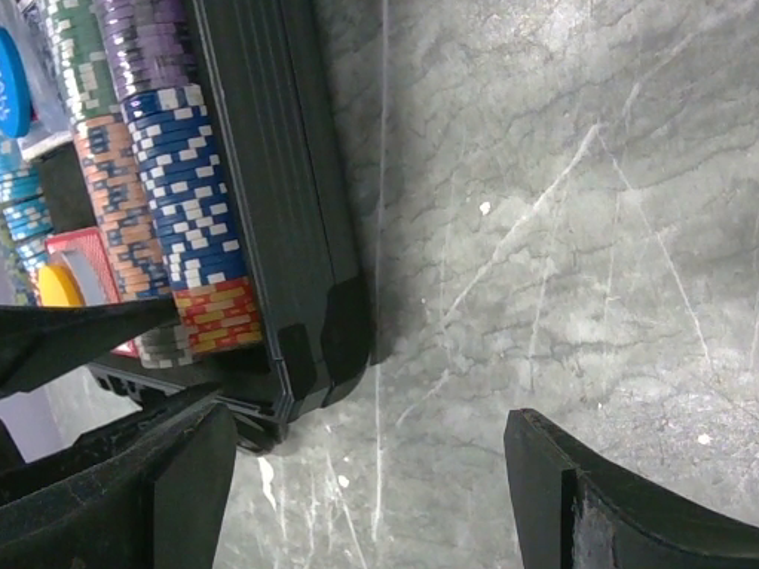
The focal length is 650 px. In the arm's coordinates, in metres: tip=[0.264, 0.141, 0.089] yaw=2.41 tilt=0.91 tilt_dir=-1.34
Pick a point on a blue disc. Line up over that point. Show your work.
Blue disc: pixel (5, 83)
Going straight down, the gripper lands at: (566, 327)
Error right in the image ≈ -0.251 m
Error up in the image ≈ 0.068 m
Image right, in the arm's axes = (cos(yaw), sin(yaw)) = (cos(2.41), sin(2.41)) = (-0.744, 0.668)
Image up, in the arm's axes = (-sin(yaw), cos(yaw)) = (-0.668, -0.744)
Move = error right × image right + error up × image up = -0.251 × (-0.744, 0.668) + 0.068 × (-0.668, -0.744) = (0.141, -0.218) m
Goal = tip + move = (0.264, 0.141) + (0.141, -0.218) = (0.405, -0.077) m
Length of the move = √(0.141² + (-0.218)²) = 0.260 m
Lined up before moving (within 0.02 m)? 0.260 ≥ 0.02, so no
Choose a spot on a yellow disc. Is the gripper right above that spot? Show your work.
Yellow disc: pixel (57, 284)
Going straight down, the gripper lands at: (566, 327)
Error right in the image ≈ -0.237 m
Error up in the image ≈ -0.025 m (measured in the arm's xy plane; from this camera angle, the point appears above the landing spot)
Image right, in the arm's axes = (cos(yaw), sin(yaw)) = (cos(2.41), sin(2.41)) = (-0.744, 0.668)
Image up, in the arm's axes = (-sin(yaw), cos(yaw)) = (-0.668, -0.744)
Move = error right × image right + error up × image up = -0.237 × (-0.744, 0.668) + (-0.025) × (-0.668, -0.744) = (0.193, -0.140) m
Goal = tip + move = (0.264, 0.141) + (0.193, -0.140) = (0.457, 0.001) m
Length of the move = √(0.193² + (-0.140)²) = 0.238 m
Lined up (within 0.02 m)? 0.238 ≥ 0.02, so no
